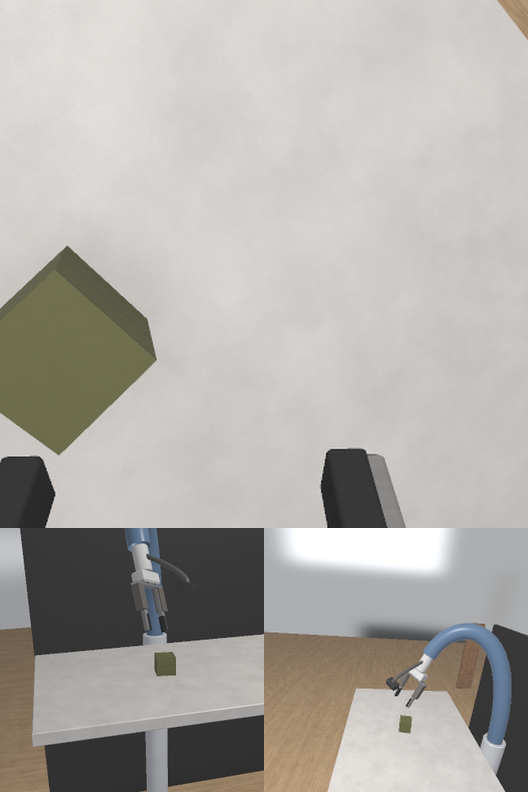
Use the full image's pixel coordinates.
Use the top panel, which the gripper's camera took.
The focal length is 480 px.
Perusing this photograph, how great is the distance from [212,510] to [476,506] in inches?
7.31

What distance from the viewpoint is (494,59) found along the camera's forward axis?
267mm

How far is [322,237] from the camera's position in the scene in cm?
25.8

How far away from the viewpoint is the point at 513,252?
0.299 m

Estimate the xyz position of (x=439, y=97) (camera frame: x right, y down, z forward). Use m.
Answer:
(0.095, -0.091, 0.262)

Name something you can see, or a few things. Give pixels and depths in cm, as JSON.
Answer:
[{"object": "block", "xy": [58, 352], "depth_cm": 17.6}]

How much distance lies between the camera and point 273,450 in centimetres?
27.5

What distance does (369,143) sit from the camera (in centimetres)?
25.5

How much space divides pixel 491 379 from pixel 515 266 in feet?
0.244

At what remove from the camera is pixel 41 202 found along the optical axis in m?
0.211

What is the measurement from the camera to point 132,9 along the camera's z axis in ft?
0.678

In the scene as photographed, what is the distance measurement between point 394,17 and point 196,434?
242mm

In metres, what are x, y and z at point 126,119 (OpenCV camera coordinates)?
(-0.063, -0.066, 0.215)

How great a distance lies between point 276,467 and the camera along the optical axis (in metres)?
0.278

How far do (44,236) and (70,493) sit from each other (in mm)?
134
